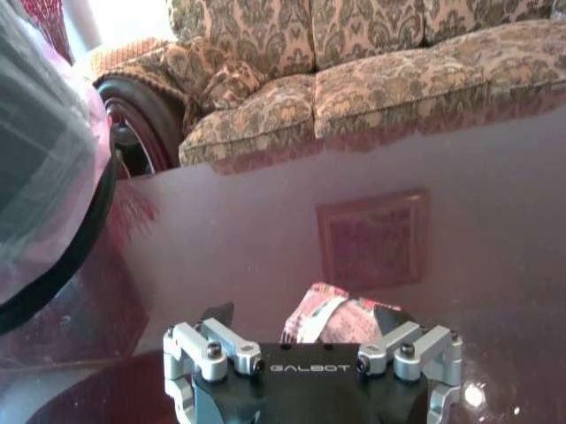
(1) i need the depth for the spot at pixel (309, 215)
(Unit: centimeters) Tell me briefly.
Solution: Looks like 47.2cm.
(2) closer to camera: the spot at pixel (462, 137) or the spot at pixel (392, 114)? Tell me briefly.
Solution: The spot at pixel (462, 137).
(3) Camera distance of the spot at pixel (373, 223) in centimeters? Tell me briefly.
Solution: Approximately 42.2cm.
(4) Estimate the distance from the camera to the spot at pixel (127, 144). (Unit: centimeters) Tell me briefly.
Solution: 119.3cm from the camera.
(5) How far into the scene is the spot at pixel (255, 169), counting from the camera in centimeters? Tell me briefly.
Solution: 64.8cm, roughly.
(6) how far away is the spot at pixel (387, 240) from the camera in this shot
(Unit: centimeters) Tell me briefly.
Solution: 38.9cm, roughly.
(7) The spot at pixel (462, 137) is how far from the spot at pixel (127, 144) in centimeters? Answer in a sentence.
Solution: It comes to 119.2cm.
